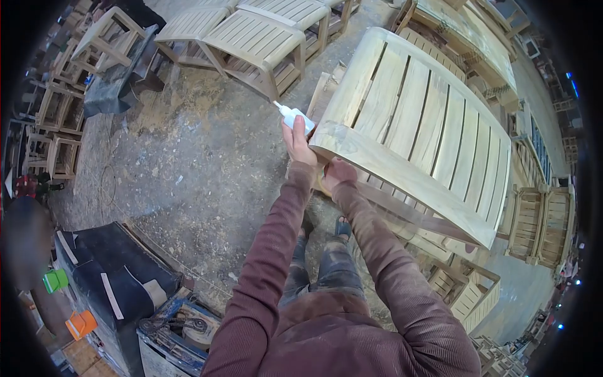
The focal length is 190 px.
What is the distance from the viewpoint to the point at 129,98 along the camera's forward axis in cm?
90.0

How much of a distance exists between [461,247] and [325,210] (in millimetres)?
850

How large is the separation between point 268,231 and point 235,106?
45.84 inches

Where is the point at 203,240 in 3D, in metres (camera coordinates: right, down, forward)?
(-0.641, 0.352, 1.211)

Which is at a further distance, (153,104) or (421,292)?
(153,104)

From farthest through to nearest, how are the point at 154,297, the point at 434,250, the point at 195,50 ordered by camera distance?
the point at 195,50 > the point at 154,297 > the point at 434,250

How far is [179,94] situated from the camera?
1.172 m

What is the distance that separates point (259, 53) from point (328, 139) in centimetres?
75.7

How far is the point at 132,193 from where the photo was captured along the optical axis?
1221 mm

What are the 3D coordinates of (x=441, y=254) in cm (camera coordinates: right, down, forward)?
(74.7, 32.9, 73.9)

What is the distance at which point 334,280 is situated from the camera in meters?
0.484

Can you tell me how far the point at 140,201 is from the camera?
1.212 m

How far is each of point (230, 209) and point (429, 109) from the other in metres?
1.185

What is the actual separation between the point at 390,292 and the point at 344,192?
0.796 ft

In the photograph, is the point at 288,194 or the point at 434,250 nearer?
the point at 288,194

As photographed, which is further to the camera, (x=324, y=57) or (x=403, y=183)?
(x=324, y=57)

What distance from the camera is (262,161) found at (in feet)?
3.886

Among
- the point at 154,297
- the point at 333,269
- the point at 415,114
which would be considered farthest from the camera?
the point at 154,297

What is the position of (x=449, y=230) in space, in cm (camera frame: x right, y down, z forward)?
(42.3, 10.9, 40.0)

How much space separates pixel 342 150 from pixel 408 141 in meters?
0.114

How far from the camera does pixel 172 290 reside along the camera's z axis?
101.7cm

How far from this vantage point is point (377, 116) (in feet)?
0.859

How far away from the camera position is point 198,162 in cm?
118.5
